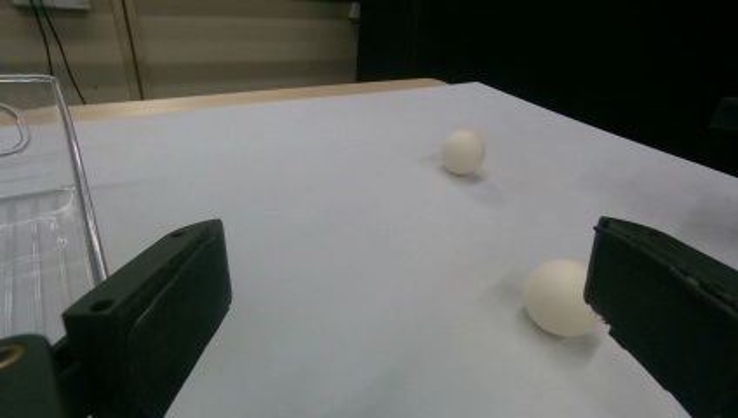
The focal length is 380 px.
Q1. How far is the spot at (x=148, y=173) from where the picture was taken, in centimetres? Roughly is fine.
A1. 27 centimetres.

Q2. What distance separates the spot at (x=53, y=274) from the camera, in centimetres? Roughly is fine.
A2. 18 centimetres.

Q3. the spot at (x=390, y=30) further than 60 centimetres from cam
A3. Yes.

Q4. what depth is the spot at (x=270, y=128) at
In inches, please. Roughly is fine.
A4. 15 inches.

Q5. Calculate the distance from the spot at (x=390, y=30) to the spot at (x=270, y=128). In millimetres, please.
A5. 1042 millimetres.

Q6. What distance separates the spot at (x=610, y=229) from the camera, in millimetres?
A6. 74 millimetres.

